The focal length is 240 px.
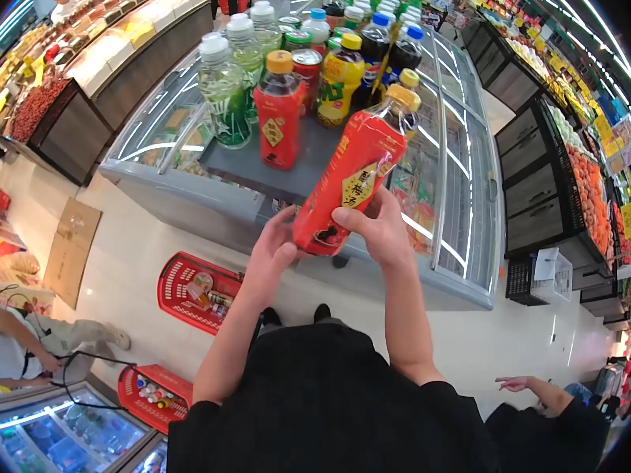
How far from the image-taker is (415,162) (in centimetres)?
154.1

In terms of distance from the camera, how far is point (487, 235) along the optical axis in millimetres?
883

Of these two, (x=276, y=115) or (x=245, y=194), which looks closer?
(x=276, y=115)

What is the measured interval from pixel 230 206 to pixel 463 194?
3.946 feet

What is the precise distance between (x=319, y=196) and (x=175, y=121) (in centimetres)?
108.9

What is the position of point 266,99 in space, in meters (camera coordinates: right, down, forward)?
(-0.059, -0.171, 0.264)

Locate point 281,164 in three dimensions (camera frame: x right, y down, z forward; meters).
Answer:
(-0.057, -0.121, 0.391)

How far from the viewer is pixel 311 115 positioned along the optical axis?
1.465 feet

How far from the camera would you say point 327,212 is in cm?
26.6

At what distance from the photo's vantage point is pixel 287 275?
141.7cm

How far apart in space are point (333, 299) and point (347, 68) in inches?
50.13

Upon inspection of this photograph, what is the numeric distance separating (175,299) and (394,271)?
1.217 metres

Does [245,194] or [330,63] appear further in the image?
[245,194]

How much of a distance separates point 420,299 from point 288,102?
1.058 ft

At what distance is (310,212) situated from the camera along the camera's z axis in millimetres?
278

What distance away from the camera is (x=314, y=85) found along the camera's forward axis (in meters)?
0.388

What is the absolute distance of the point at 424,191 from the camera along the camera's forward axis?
1481mm

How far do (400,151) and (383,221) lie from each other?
0.082m

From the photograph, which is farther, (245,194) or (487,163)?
(487,163)

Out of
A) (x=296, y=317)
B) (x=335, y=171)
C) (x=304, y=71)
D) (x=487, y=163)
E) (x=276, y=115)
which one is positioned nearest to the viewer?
(x=335, y=171)

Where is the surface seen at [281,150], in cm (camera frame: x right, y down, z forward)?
(-5.2, -13.6, 36.2)

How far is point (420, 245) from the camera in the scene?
122.3cm

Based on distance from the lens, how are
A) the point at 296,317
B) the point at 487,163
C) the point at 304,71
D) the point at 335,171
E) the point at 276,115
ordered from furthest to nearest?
1. the point at 296,317
2. the point at 487,163
3. the point at 304,71
4. the point at 276,115
5. the point at 335,171
